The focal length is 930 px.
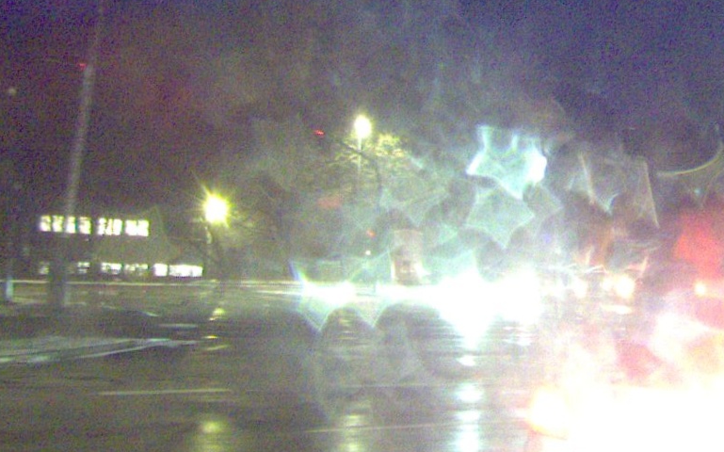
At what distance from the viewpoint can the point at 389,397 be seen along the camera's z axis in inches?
435

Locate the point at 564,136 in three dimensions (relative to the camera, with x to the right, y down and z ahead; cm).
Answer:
(1354, -580, 6091)

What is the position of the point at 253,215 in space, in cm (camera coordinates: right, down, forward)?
(-623, -60, 5686)

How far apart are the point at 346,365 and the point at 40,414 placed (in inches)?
224

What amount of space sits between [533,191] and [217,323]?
43.4 metres

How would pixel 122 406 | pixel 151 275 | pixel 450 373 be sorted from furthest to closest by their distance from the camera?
pixel 151 275, pixel 450 373, pixel 122 406

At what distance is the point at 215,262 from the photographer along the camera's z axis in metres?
51.7

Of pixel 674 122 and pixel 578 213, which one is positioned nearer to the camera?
pixel 578 213

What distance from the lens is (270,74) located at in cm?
4836

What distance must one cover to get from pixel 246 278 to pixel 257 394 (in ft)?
119

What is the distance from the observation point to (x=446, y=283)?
43.1m

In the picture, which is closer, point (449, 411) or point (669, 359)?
point (669, 359)

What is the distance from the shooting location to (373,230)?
4335cm

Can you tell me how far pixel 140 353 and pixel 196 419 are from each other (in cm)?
626

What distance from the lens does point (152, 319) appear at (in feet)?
72.1

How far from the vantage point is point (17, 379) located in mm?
12004

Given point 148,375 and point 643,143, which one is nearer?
point 148,375

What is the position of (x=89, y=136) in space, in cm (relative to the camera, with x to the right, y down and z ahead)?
(-712, -227, 2632)

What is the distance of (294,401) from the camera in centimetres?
1052

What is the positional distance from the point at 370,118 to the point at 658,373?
154 feet

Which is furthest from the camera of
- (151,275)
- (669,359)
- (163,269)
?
(163,269)

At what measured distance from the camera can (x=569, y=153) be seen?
204 feet

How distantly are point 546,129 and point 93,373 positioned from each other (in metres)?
51.2
